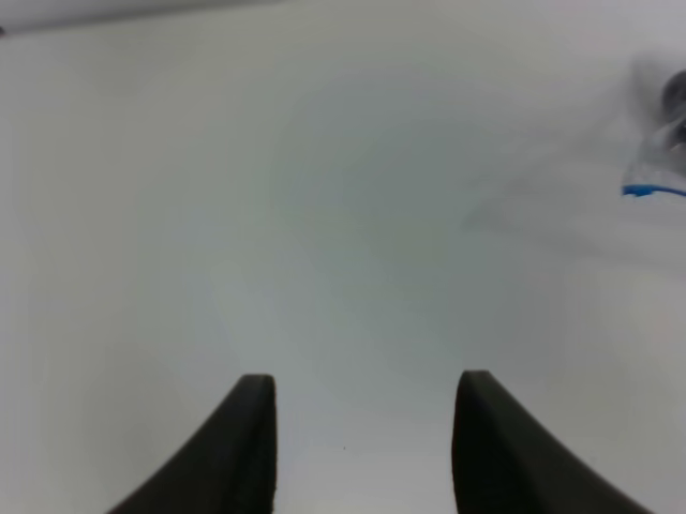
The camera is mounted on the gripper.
Question: What's the camera's distance to the surface at (323, 209)?
Answer: 536 mm

Question: Measure the straight-line distance from the surface at (48, 414) to the surface at (323, 209).
Answer: 260 mm

Question: Check which of the surface at (87, 446) and the surface at (532, 125) is farther from the camera.
Answer: the surface at (532, 125)

Question: How far is the surface at (87, 446) located from the surface at (224, 63)?
Answer: 346 mm

Question: distance from camera to the surface at (274, 203)?
Answer: 540 mm

Question: Camera-to-surface at (48, 414) range?
Answer: 487 mm

Question: What's the depth of the surface at (179, 314) in this frame?
Answer: 509 mm

Question: How far do you reckon the surface at (179, 314) is from the surface at (274, 203)?
Answer: 118 mm

